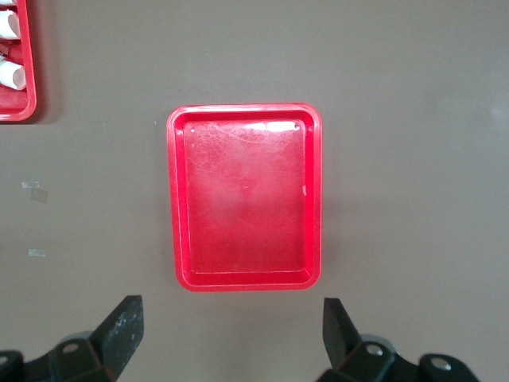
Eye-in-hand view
### What is the remaining forward travel for the fingers to reach the tray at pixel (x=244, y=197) (centimetres)? Number only.
40.8

